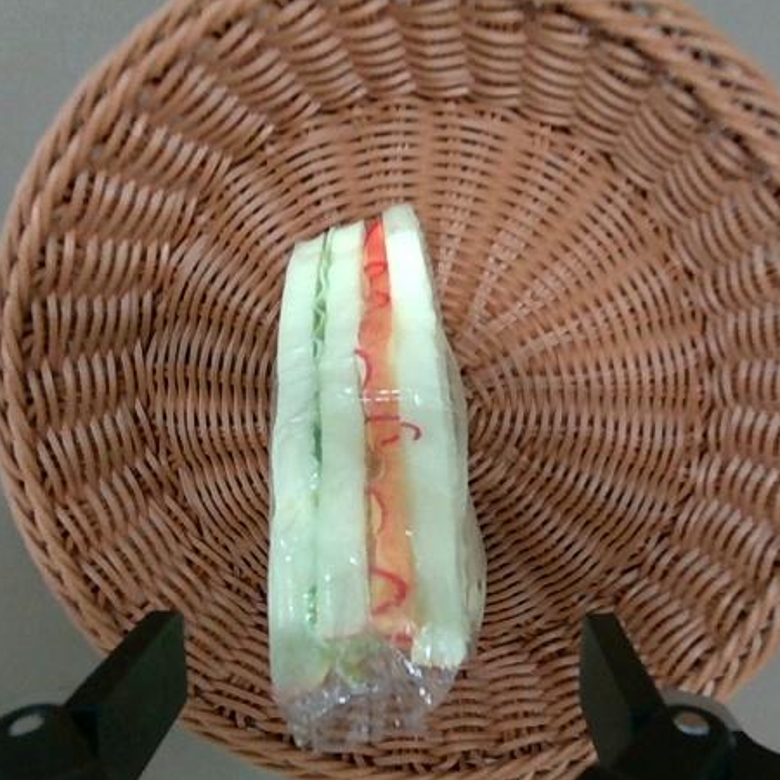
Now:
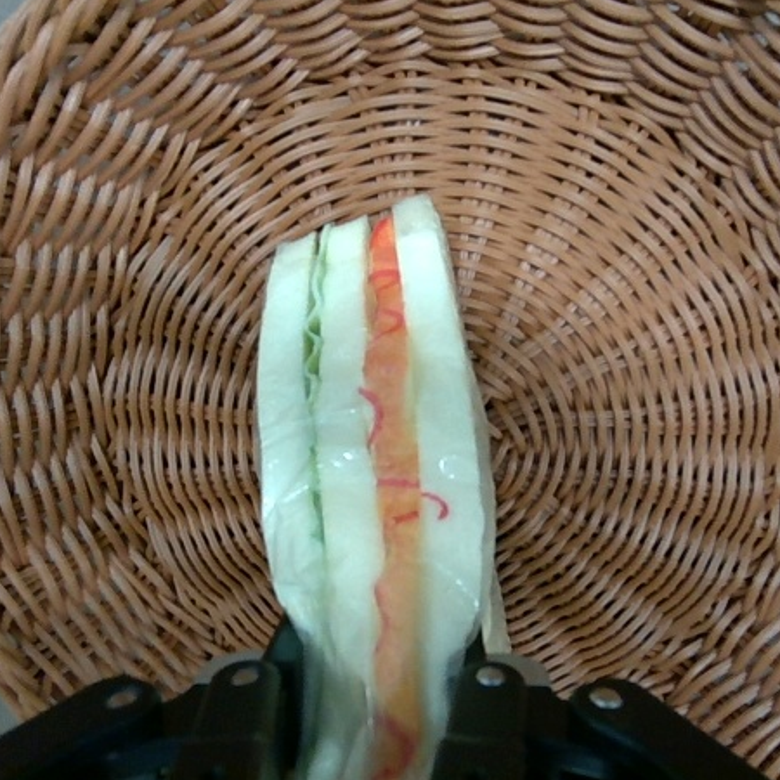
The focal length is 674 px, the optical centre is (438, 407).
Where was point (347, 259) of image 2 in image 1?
[347, 251]
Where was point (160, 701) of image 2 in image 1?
on the gripper
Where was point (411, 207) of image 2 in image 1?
[397, 211]
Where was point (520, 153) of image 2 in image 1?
[488, 171]
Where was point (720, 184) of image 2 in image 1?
[645, 197]
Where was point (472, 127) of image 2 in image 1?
[450, 150]
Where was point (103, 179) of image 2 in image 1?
[155, 187]
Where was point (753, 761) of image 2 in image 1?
[672, 657]
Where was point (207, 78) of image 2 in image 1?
[241, 110]
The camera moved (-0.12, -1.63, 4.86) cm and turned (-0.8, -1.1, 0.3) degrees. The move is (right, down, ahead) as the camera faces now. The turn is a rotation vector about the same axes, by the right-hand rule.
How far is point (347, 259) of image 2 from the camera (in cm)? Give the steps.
Same point in image 1: (347, 251)
Lens distortion: small
Corrected for the turn = (347, 251) rotated by (0.8, 1.1, -0.3) degrees = (359, 242)
Parallax in y = 242 − 259 = -17 px
Pixels from centre = 242 − 407 = -165 px
Depth = (focal length × move down − pixels from centre × move ahead) ÷ parallax = (674 × (-1.63) − (-165) × 4.86) ÷ (-17) = (-1098.62 − (-801.9)) ÷ (-17) = -296.72 ÷ (-17) = 17.5 cm
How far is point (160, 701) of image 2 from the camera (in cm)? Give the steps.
Same point in image 1: it moves with the camera, so can't triangulate
Estimated depth ≈ 11.4 cm
